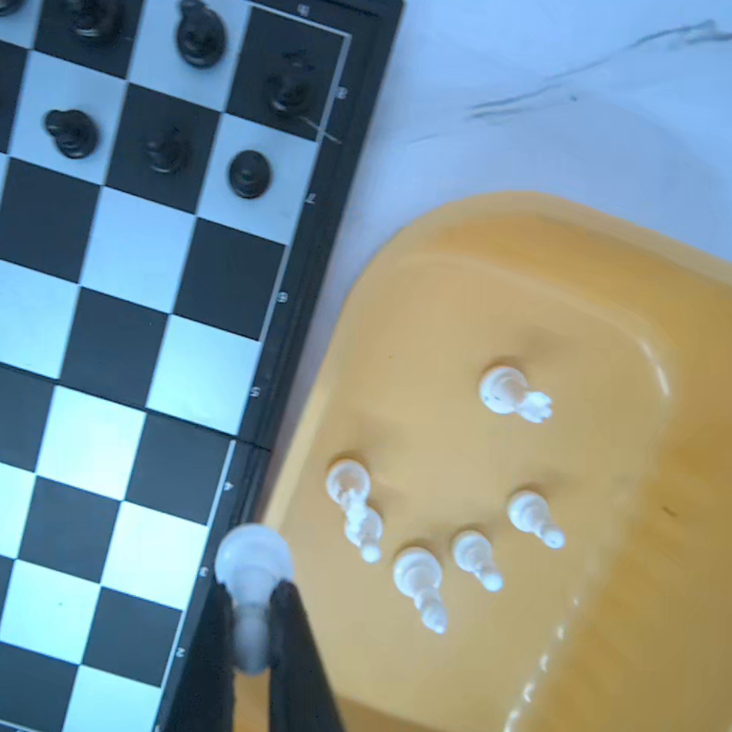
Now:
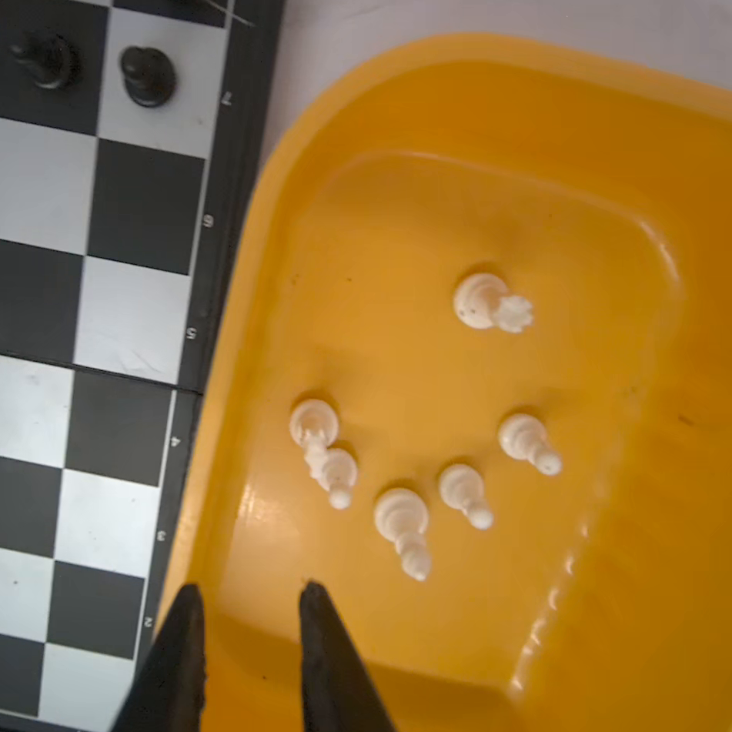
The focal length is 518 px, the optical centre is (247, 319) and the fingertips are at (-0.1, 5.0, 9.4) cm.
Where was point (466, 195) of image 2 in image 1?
[498, 299]
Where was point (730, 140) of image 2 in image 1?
[722, 297]
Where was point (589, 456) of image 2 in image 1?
[584, 534]
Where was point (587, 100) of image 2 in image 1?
[616, 252]
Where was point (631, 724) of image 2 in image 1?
out of view
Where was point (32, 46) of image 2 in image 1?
[164, 142]
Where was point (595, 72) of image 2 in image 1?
[625, 235]
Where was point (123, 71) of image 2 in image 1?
[234, 168]
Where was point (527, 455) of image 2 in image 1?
[533, 529]
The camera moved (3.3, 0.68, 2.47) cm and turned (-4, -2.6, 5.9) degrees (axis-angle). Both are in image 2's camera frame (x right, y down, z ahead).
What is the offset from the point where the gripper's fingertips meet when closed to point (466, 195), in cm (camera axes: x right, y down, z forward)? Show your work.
Match in image 1: (498, 299)
Lens distortion: small
Corrected for the turn = (498, 299) rotated by (4, 2.6, -5.9) degrees = (524, 234)
Shift in x = 524 - 466 = 58 px
Pixels from centre = 524 - 247 = 277 px
Depth = (focal length × move right - pixels from centre × move ahead) / shift = (518 × 3.3 - 277 × 2.47) / 58 = (1709.4 - 684.19) / 58 = 1025.21 / 58 = 17.7 cm
Right of the camera ≈ 7.6 cm
Down from the camera ≈ -4.0 cm
Offset = (right, down, depth) - fingertips = (7.6, -4.0, 17.7) - (-0.1, 5.0, 9.4) = (7.7, -9.0, 8.3) cm
Between the fingers? no
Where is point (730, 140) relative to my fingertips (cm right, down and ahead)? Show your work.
Match in image 1: (722, 297)
Lens distortion: small, but non-square pixels can throw off triangulation
Depth by eye ≈ 11.8 cm
Right of the camera ≈ 11.1 cm
Down from the camera ≈ -3.8 cm
Offset = (right, down, depth) - fingertips = (11.1, -3.8, 11.8) - (-0.1, 5.0, 9.4) = (11.2, -8.8, 2.4) cm
Between the fingers? no
